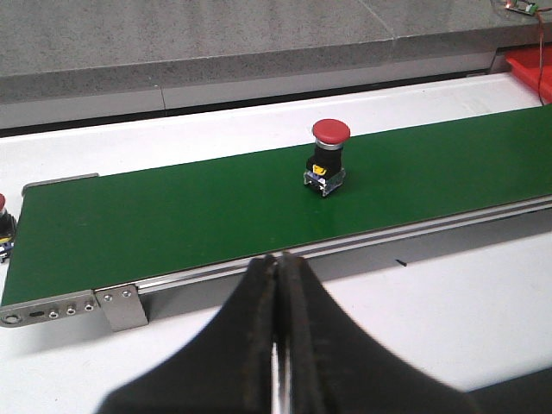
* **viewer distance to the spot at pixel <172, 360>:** 0.068 metres
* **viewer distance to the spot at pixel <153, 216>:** 0.430 metres
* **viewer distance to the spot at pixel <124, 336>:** 0.411 metres
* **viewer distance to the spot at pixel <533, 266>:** 0.474 metres
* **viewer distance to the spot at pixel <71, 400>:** 0.368 metres
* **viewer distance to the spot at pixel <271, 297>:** 0.094 metres
